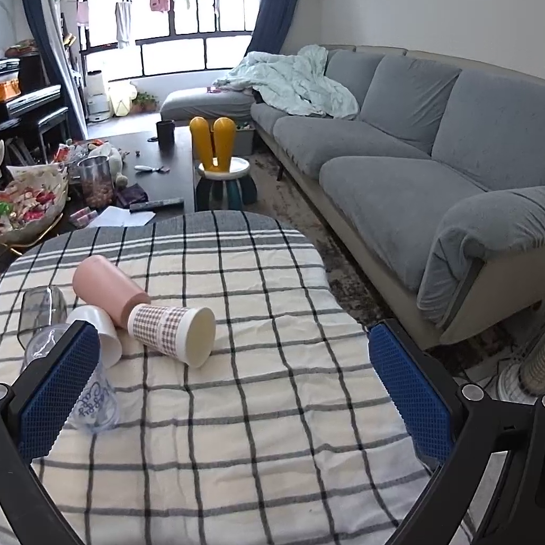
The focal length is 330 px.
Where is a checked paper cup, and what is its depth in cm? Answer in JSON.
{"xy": [180, 332], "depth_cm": 33.9}
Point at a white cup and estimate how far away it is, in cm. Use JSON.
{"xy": [101, 318], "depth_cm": 36.3}
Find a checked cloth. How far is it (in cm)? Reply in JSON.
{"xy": [280, 445], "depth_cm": 27.6}
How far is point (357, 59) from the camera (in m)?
2.047
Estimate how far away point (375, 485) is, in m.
0.221
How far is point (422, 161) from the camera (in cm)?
122.0
